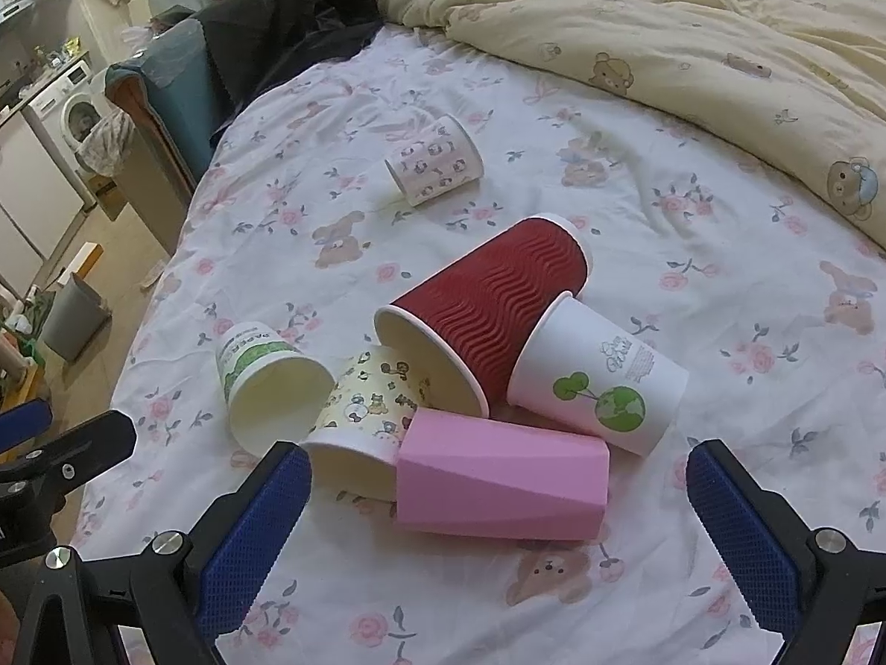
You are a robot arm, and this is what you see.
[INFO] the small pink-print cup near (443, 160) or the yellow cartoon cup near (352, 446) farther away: The small pink-print cup
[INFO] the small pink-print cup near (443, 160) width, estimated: 75 mm
